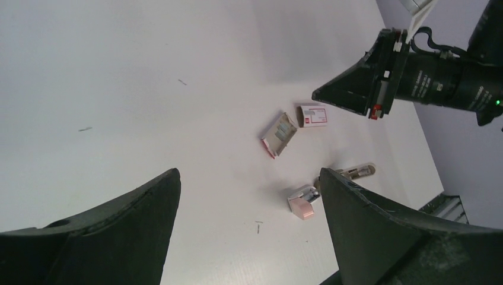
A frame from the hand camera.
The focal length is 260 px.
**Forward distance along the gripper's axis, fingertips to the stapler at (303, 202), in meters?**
0.08 meters

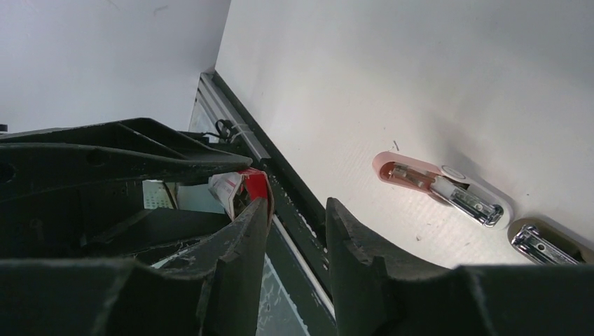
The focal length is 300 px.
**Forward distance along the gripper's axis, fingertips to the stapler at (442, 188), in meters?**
0.06 meters

